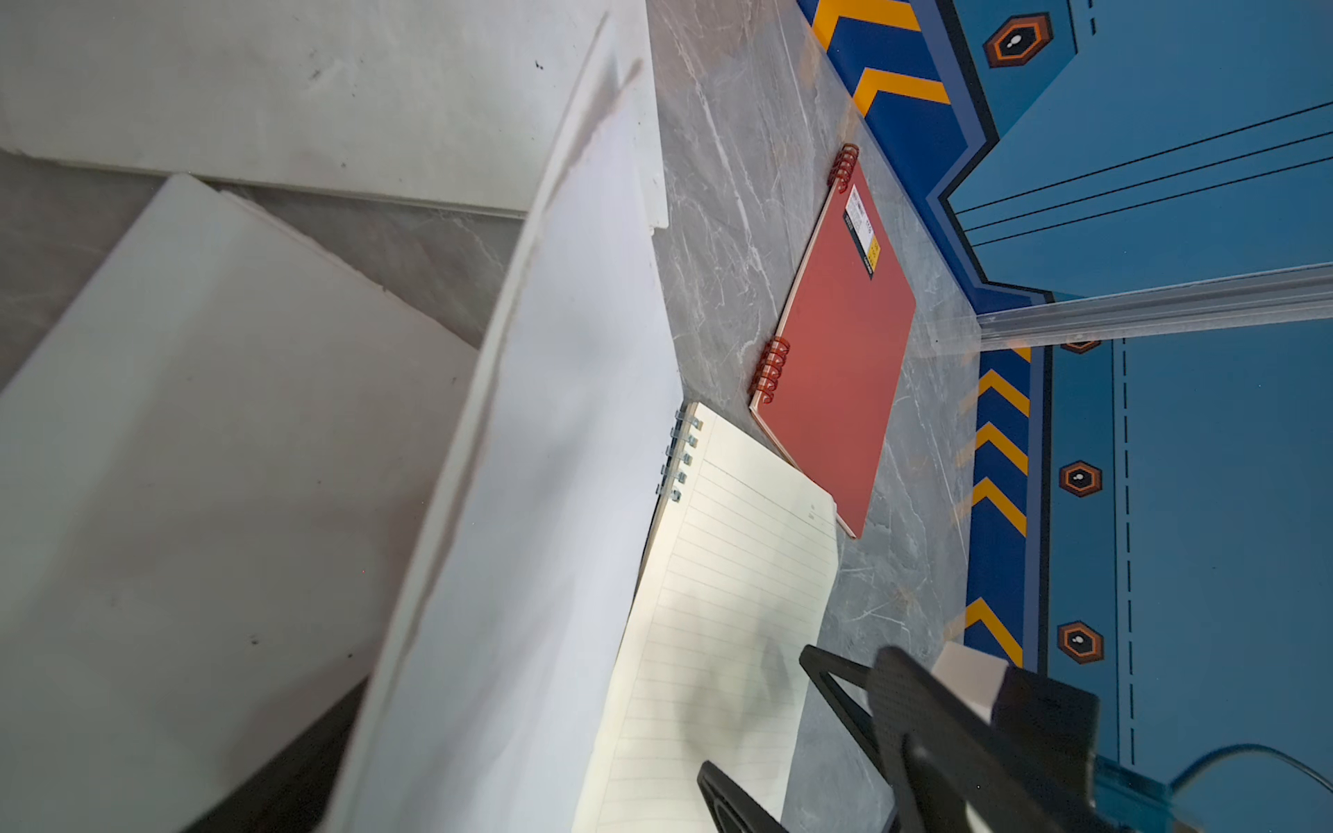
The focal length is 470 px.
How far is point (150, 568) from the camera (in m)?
0.123
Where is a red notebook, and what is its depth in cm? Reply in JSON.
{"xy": [830, 366], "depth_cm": 37.5}
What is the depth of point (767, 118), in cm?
32.7
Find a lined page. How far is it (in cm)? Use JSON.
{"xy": [705, 698], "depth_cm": 26.6}
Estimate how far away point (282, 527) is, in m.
0.141
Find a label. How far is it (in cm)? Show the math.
Position in the image: (858, 221)
Opposite edges: (848, 198), (876, 267)
Size in the image = sqrt((876 - 848)^2 + (267 - 198)^2) = 74 px
Actual size ≈ 6.6 cm
Distance from the camera = focal length * actual size / size in the image = 470 * 6.6 / 74 = 41.9 cm
